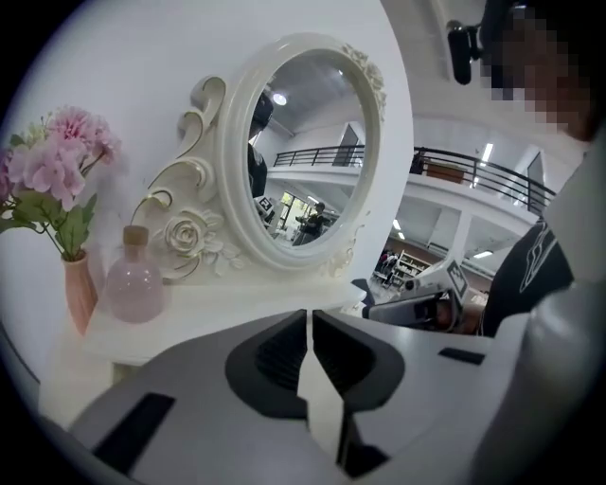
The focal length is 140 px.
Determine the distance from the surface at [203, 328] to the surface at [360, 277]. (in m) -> They're about 0.966 metres apart.
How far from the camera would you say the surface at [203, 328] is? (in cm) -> 15.1 centimetres or so.
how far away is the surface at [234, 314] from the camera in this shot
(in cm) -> I'd estimate 20.6 centimetres.
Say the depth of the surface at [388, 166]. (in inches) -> 24.0 inches.
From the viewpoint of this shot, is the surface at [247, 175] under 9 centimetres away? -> no
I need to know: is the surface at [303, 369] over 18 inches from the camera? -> no
